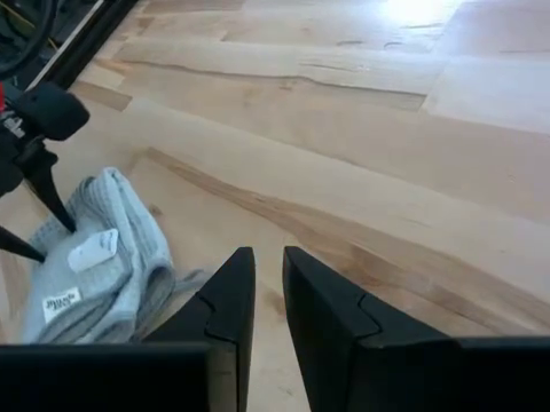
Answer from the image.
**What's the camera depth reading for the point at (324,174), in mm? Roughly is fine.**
236

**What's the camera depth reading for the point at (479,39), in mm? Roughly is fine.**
230

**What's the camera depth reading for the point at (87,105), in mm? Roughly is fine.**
472

